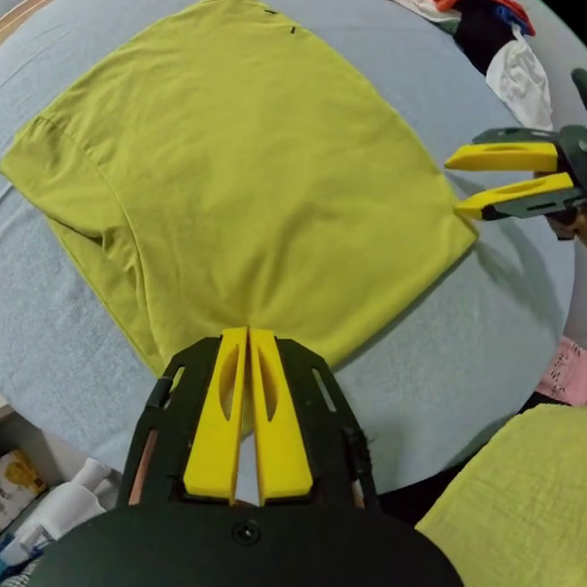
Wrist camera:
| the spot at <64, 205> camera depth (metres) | 0.19 |
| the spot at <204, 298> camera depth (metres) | 0.22 |
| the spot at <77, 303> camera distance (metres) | 0.20 |
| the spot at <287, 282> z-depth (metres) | 0.24 |
